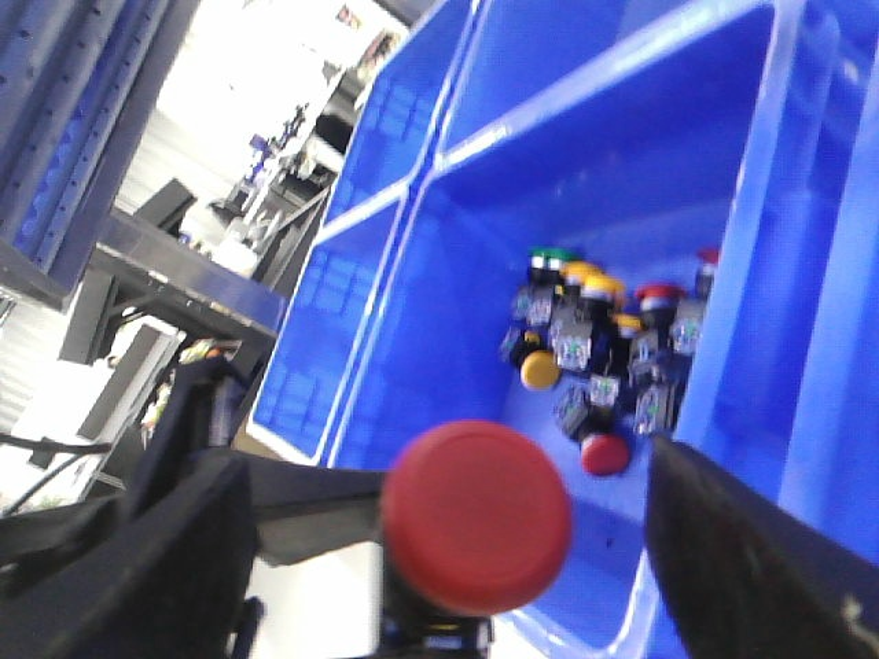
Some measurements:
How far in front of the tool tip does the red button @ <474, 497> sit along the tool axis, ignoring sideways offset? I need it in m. 0.020 meters
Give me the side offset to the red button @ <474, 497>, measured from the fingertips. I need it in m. Right by 0.005 meters
